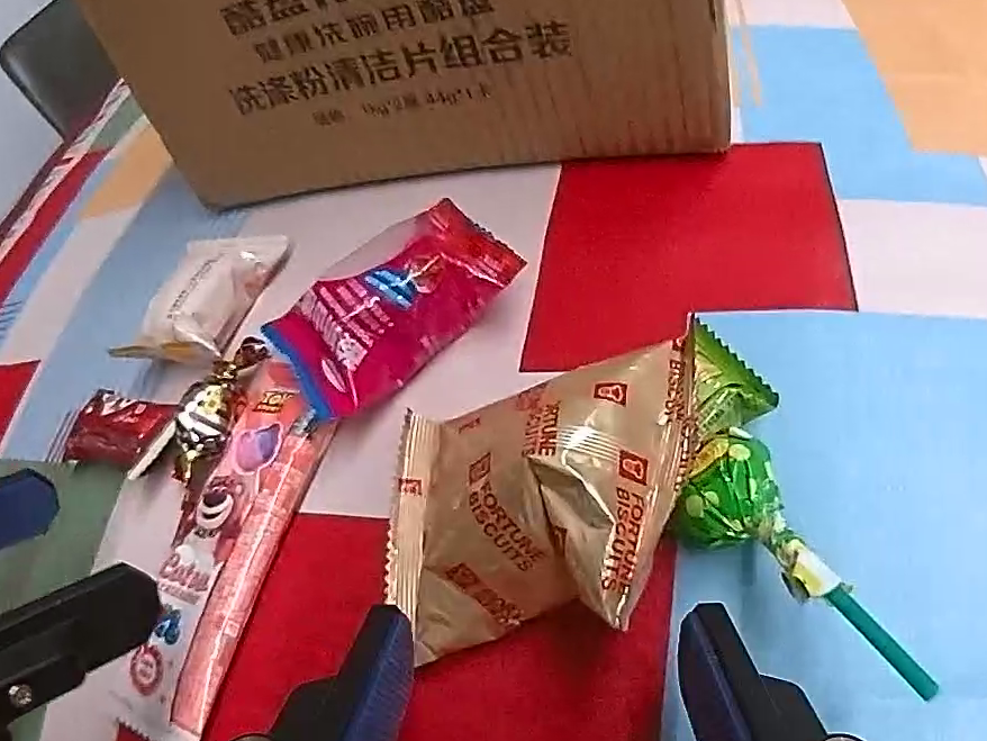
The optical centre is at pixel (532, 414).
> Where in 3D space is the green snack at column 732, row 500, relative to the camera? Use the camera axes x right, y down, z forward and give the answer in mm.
(39, 14, 140)
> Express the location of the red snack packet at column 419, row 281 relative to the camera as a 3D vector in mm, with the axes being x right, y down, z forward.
(-35, -43, 187)
